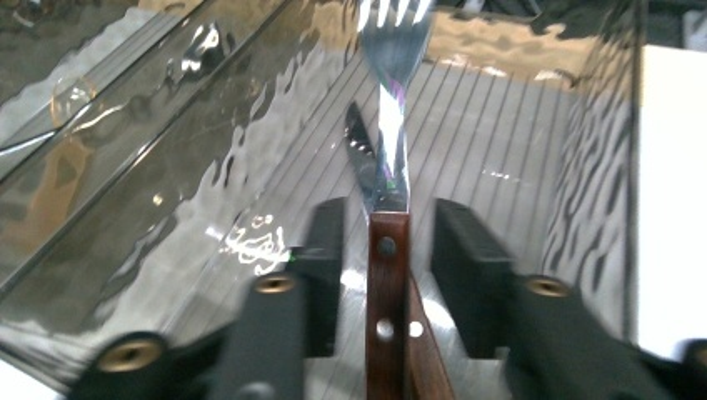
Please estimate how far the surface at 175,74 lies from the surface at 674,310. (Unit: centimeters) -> 32.6 centimeters.
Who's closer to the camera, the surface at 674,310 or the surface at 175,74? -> The surface at 674,310.
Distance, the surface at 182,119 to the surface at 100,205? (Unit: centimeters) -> 4.2 centimeters.
